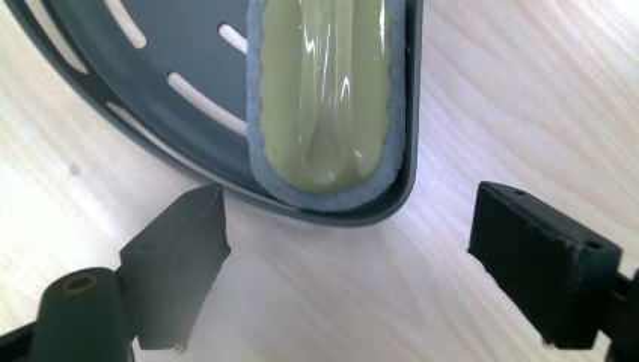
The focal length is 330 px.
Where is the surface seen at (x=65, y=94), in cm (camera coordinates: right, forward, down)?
(-14.7, 18.9, -5.0)

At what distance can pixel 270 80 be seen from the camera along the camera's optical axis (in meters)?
0.149

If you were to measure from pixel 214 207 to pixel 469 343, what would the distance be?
0.183 metres

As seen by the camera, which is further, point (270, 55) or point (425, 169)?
point (425, 169)

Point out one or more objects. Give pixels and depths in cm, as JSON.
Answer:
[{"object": "sponge", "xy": [327, 97], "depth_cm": 13.9}]

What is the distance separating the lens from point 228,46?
0.186 m

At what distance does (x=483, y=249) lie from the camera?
94 mm

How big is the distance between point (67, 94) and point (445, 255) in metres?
0.240

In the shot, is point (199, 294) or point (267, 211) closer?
point (199, 294)

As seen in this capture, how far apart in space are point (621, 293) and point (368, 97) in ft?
0.349

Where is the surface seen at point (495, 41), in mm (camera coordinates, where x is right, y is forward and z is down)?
(101, 186, -80)

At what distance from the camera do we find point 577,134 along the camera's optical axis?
18.9 cm

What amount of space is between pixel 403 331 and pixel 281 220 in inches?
3.86

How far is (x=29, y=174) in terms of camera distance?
0.191 metres

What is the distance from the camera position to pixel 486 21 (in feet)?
0.610

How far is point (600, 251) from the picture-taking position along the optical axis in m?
0.063

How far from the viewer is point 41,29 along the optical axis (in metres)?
0.156

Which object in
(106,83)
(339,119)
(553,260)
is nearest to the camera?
(553,260)
